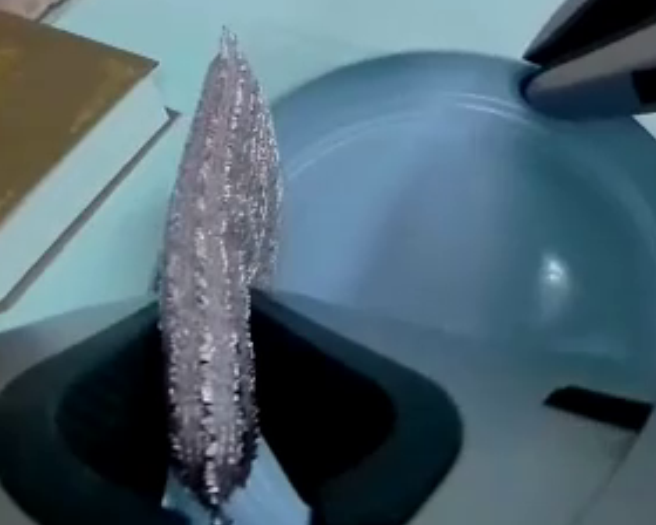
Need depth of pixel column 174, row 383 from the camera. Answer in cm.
~7.6 cm

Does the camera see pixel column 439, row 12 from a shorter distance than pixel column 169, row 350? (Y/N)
N

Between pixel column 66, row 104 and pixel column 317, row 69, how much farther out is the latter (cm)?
~7.0 cm

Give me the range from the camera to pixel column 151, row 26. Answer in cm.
~22.0 cm

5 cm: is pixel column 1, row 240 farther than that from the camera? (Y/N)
Y

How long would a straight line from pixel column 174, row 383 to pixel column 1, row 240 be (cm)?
~12.8 cm

